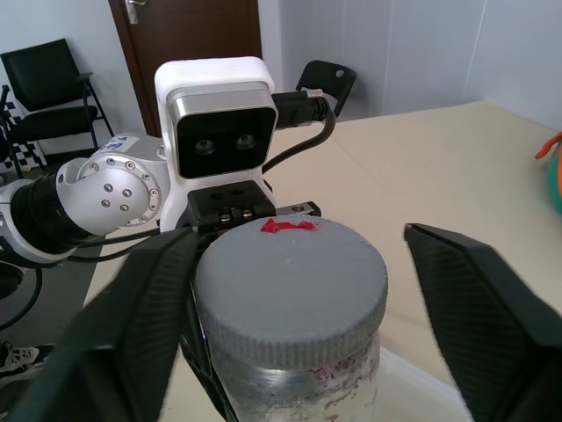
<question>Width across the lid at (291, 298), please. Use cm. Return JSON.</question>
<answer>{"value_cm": 4}</answer>
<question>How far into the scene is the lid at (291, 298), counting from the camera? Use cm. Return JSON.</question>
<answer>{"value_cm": 8}</answer>
